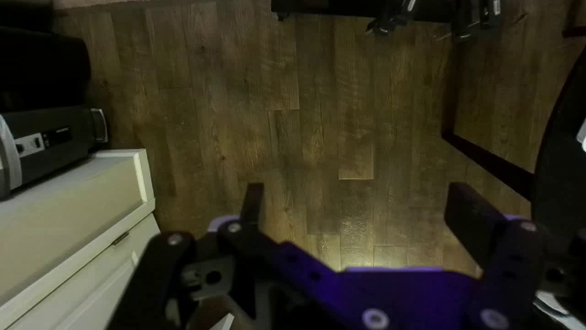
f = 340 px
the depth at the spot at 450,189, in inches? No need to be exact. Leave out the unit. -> 6
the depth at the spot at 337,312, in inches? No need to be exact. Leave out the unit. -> 3
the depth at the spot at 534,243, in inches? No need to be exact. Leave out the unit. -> 4
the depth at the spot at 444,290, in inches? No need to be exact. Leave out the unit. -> 4
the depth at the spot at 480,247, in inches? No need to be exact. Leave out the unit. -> 5
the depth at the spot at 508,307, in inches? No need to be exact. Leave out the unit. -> 3
